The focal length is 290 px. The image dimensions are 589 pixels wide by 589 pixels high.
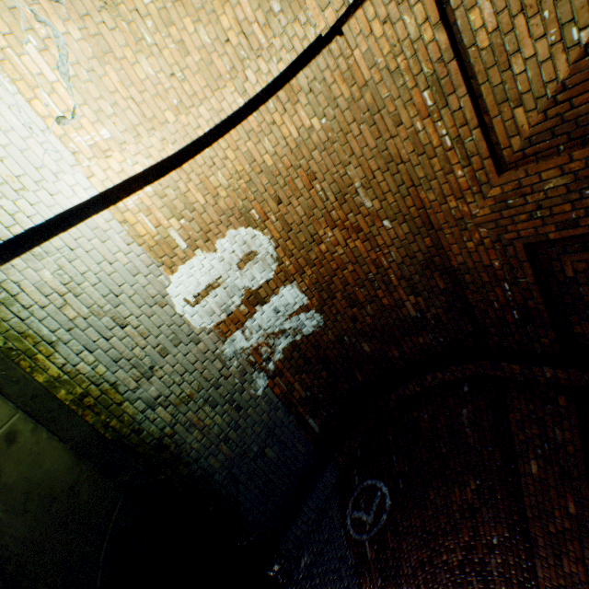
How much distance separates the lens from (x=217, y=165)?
3793mm

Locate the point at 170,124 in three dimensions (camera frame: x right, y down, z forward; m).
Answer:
(-1.42, -1.94, 3.37)

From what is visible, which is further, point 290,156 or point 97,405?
point 290,156

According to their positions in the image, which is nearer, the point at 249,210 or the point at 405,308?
the point at 249,210

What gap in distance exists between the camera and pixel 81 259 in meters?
3.11

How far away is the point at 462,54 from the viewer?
8.59ft

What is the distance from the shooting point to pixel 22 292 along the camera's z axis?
2.82 m

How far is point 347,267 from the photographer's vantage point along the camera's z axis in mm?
4438

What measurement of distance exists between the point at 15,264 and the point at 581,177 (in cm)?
523

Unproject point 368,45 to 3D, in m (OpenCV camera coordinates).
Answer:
(0.73, -2.46, 2.91)

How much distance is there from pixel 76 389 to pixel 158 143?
9.18ft

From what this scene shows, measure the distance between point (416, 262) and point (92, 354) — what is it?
13.7 ft

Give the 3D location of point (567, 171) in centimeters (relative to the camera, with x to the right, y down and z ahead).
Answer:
(241, -109, 261)

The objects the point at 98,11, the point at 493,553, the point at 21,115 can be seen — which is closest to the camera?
the point at 21,115

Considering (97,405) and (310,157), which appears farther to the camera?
(310,157)

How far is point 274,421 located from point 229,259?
2.43 m

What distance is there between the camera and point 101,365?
10.3 feet

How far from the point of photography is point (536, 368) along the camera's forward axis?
397 centimetres

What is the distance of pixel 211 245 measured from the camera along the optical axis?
3873 mm

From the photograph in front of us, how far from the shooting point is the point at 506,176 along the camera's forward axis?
9.52ft

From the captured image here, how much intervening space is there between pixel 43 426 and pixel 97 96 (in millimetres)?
3427

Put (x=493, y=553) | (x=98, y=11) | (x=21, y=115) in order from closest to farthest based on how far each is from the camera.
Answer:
(x=21, y=115) < (x=98, y=11) < (x=493, y=553)

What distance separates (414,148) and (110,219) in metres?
3.46
